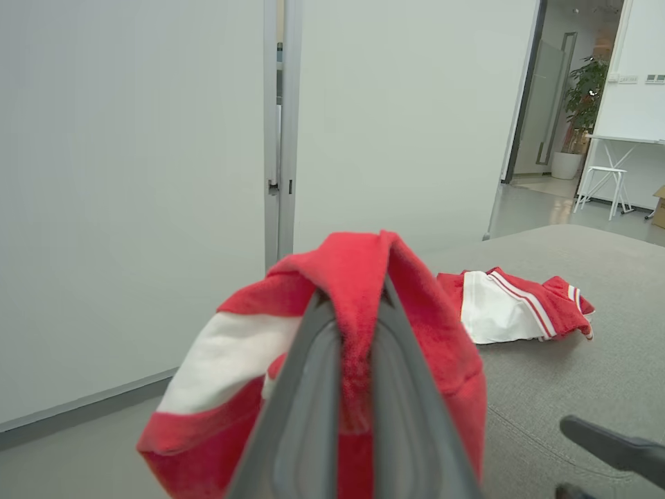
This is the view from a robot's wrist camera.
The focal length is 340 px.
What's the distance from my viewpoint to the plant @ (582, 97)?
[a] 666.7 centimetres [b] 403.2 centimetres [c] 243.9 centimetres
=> [b] 403.2 centimetres
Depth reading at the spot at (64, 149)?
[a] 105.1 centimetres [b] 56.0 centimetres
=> [b] 56.0 centimetres
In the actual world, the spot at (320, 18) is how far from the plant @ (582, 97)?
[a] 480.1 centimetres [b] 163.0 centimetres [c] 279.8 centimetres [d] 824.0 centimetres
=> [a] 480.1 centimetres
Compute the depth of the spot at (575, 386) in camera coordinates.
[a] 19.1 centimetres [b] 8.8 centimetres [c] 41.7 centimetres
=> [c] 41.7 centimetres
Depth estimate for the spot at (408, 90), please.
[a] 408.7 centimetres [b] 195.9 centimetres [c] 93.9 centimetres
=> [c] 93.9 centimetres
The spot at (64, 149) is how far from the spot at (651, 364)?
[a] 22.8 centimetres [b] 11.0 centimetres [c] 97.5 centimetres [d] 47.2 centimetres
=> [c] 97.5 centimetres
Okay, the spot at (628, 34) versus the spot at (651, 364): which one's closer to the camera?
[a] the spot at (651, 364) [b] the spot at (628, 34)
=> [a] the spot at (651, 364)
